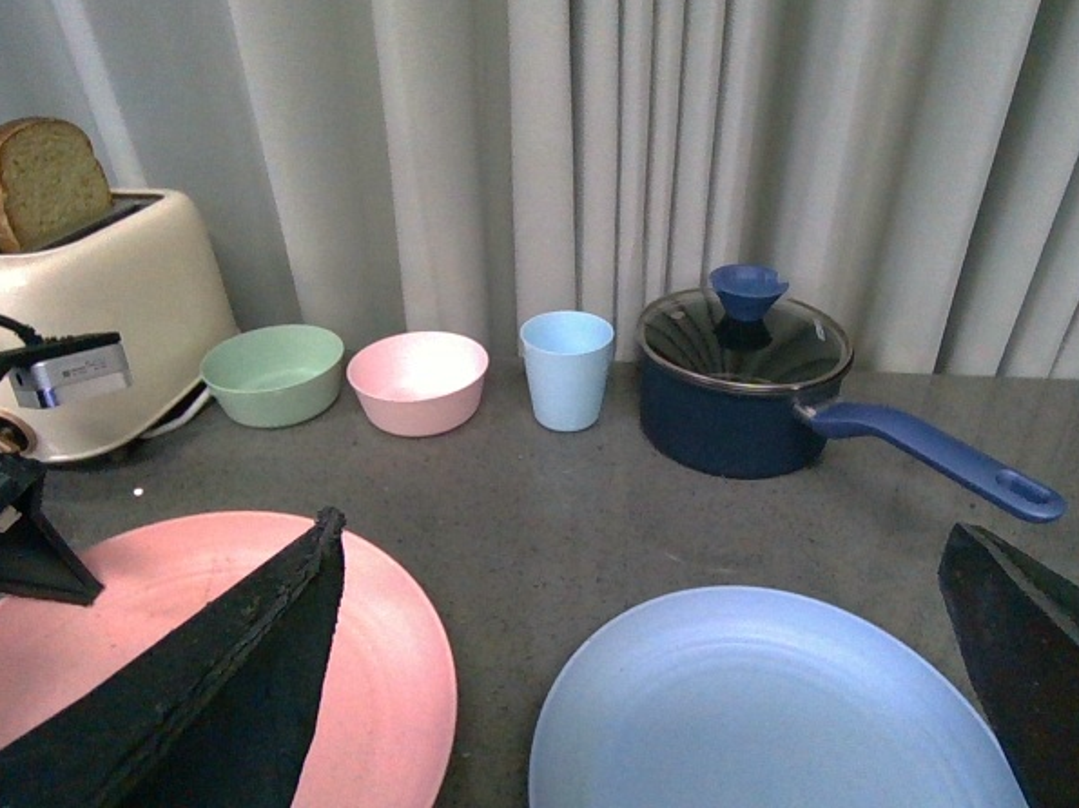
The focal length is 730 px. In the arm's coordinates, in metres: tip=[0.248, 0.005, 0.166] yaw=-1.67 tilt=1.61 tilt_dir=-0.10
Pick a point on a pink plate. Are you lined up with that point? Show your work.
Pink plate: at (381, 745)
Where the gripper would land if it went straight down: below the picture
Error right in the picture ≈ -0.111 m
Error up in the picture ≈ 0.148 m
Picture right, in the arm's axes = (cos(yaw), sin(yaw)) = (cos(-1.67), sin(-1.67)) = (-0.099, -0.995)
Picture up, in the arm's axes = (-sin(yaw), cos(yaw)) = (0.995, -0.099)
Move = error right * picture right + error up * picture up = -0.111 * (-0.099, -0.995) + 0.148 * (0.995, -0.099) = (0.158, 0.096) m
Target = tip + move = (0.248, 0.005) + (0.158, 0.096) = (0.406, 0.101) m
Distance to move = sqrt(0.158^2 + 0.096^2) = 0.185 m
Lined up (within 0.02 m)? 0.185 >= 0.02, so no
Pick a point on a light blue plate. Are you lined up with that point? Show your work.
Light blue plate: at (735, 698)
Where the gripper would land if it went straight down: below the picture
Error right in the picture ≈ 0.068 m
Error up in the picture ≈ 0.181 m
Picture right, in the arm's axes = (cos(yaw), sin(yaw)) = (cos(-1.67), sin(-1.67)) = (-0.099, -0.995)
Picture up, in the arm's axes = (-sin(yaw), cos(yaw)) = (0.995, -0.099)
Move = error right * picture right + error up * picture up = 0.068 * (-0.099, -0.995) + 0.181 * (0.995, -0.099) = (0.173, -0.086) m
Target = tip + move = (0.248, 0.005) + (0.173, -0.086) = (0.421, -0.081) m
Distance to move = sqrt(0.173^2 + (-0.086)^2) = 0.193 m
Lined up (within 0.02 m)? 0.193 >= 0.02, so no
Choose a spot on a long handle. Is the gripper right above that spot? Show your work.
Long handle: at (978, 471)
Where the gripper would land if it went straight down: below the picture
Error right in the picture ≈ 0.219 m
Error up in the picture ≈ 0.266 m
Picture right, in the arm's axes = (cos(yaw), sin(yaw)) = (cos(-1.67), sin(-1.67)) = (-0.099, -0.995)
Picture up, in the arm's axes = (-sin(yaw), cos(yaw)) = (0.995, -0.099)
Move = error right * picture right + error up * picture up = 0.219 * (-0.099, -0.995) + 0.266 * (0.995, -0.099) = (0.243, -0.244) m
Target = tip + move = (0.248, 0.005) + (0.243, -0.244) = (0.491, -0.239) m
Distance to move = sqrt(0.243^2 + (-0.244)^2) = 0.344 m
Lined up (within 0.02 m)? 0.344 >= 0.02, so no
